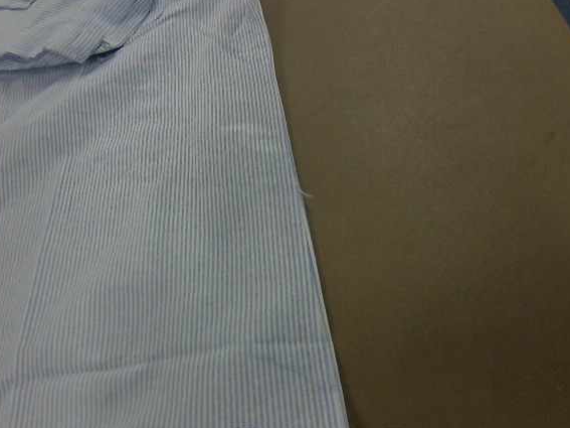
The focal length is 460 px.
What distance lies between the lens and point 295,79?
296mm

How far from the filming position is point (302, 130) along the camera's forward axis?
275 millimetres

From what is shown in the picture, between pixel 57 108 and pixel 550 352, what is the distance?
0.316 metres

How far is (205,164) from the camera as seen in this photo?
0.273 meters

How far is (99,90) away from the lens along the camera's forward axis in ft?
1.040

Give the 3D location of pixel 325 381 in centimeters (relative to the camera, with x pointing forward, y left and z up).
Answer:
(20.5, -1.7, -7.3)

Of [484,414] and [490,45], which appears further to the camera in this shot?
[490,45]

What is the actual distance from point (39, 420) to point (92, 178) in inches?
5.39

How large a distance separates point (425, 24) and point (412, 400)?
0.225 metres

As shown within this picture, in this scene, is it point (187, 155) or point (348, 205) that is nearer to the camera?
point (348, 205)

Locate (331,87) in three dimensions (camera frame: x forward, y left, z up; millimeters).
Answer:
(287, -29, 79)

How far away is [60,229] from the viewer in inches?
10.76

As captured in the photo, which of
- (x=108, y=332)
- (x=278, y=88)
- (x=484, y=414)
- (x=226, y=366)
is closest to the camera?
(x=484, y=414)

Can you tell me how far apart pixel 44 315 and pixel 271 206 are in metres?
0.134

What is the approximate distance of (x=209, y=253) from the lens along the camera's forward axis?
245 millimetres

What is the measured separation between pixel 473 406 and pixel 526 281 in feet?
0.197

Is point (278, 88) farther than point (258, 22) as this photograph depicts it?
No

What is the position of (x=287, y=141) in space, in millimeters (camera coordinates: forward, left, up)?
(272, -1, 43)

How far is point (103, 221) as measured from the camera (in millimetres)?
271

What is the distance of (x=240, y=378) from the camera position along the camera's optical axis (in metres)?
0.210

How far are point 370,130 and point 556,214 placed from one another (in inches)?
4.04

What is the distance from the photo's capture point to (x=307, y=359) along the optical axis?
0.210 metres

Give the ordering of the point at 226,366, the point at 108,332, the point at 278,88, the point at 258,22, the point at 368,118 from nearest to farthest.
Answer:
the point at 226,366, the point at 108,332, the point at 368,118, the point at 278,88, the point at 258,22
